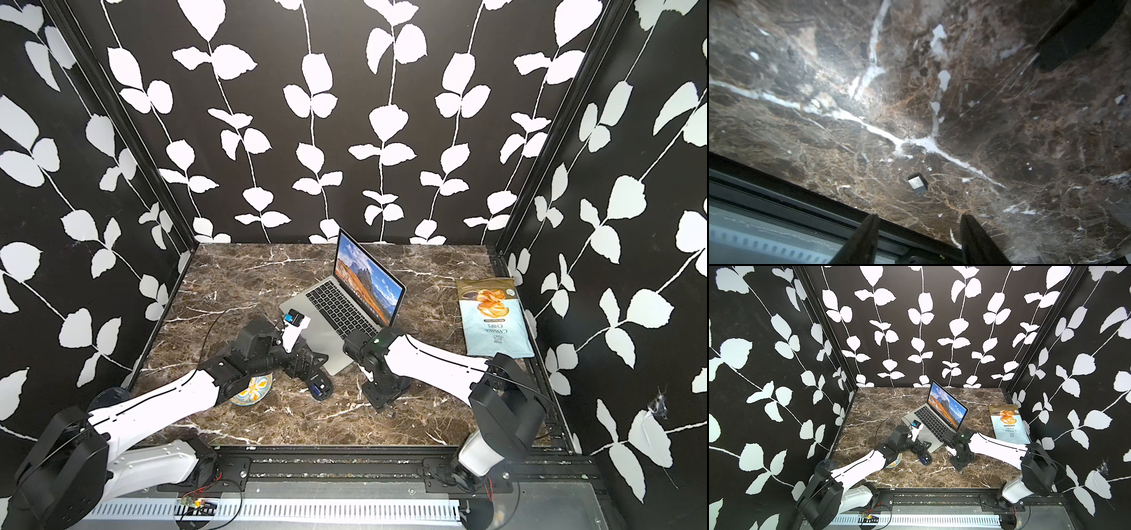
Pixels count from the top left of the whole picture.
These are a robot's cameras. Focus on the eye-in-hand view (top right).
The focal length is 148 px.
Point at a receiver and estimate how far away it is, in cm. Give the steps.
Pixel: (916, 183)
Edge pixels: (912, 174), (923, 192)
Span in pixels = √((923 - 912)² + (192 - 174)²) = 21 px
Actual span ≈ 2.1 cm
Depth = focal length · actual span / span in pixels = 148 · 2.1 / 21 = 14.8 cm
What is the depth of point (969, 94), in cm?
10.9
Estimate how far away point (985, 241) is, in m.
0.068
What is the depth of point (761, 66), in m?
0.095
